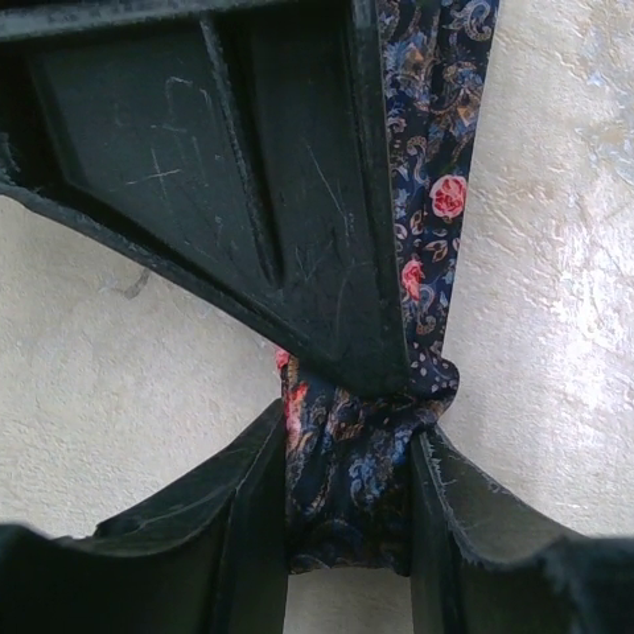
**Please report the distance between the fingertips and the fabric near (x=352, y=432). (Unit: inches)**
0.9

